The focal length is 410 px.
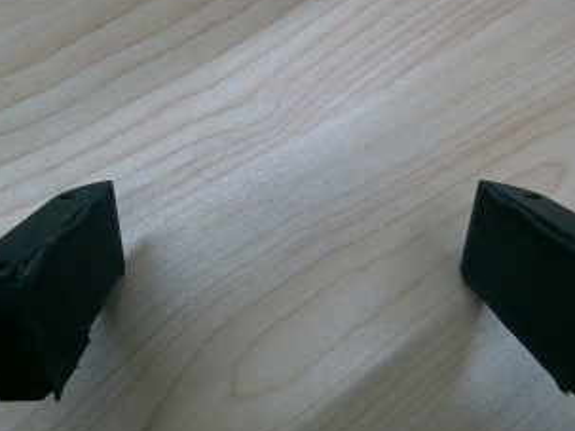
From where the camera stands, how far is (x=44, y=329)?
63mm

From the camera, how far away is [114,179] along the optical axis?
112mm

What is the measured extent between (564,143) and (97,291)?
0.133 meters

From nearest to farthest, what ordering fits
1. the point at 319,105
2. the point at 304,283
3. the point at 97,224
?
1. the point at 97,224
2. the point at 304,283
3. the point at 319,105

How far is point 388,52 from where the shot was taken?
13.5cm

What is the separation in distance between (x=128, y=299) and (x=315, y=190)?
0.186ft

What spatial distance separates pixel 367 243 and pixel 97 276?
0.066 m

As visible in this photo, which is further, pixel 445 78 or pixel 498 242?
pixel 445 78

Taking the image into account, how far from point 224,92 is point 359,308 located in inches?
2.95

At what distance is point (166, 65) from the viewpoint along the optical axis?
0.128 meters

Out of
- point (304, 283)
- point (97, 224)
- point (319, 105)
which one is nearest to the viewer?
point (97, 224)

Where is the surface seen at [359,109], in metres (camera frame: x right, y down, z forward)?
(0.022, -0.032, 0.126)

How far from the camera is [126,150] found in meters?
0.116

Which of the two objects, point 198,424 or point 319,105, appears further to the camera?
point 319,105

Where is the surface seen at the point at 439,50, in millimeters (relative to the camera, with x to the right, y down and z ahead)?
(50, -54, 137)

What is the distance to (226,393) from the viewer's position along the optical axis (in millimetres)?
94

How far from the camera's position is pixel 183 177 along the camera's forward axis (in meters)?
0.114

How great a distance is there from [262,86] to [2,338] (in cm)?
9.6

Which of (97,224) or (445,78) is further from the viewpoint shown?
(445,78)

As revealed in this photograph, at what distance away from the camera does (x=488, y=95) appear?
0.131m

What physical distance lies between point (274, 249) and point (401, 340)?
38mm

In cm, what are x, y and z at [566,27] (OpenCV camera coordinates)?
(9.4, -6.4, 14.4)

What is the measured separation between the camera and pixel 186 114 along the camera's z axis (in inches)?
4.79
